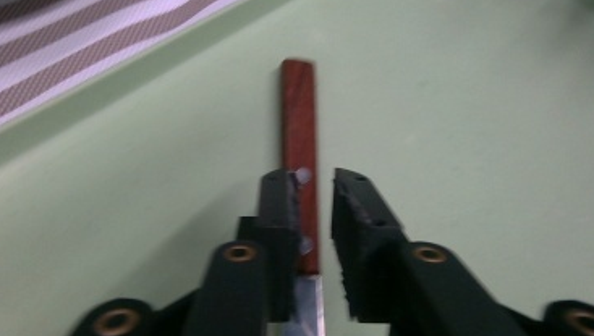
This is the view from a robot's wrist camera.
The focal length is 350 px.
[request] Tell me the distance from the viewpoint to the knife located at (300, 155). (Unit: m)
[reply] approx. 0.137 meters
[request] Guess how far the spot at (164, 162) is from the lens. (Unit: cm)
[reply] approx. 14.0 centimeters
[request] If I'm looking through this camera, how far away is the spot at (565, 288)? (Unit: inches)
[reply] approx. 6.0 inches
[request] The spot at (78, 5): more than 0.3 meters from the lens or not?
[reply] no
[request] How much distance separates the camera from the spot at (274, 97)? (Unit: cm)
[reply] approx. 16.6 centimeters
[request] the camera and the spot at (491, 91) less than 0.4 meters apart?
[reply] yes
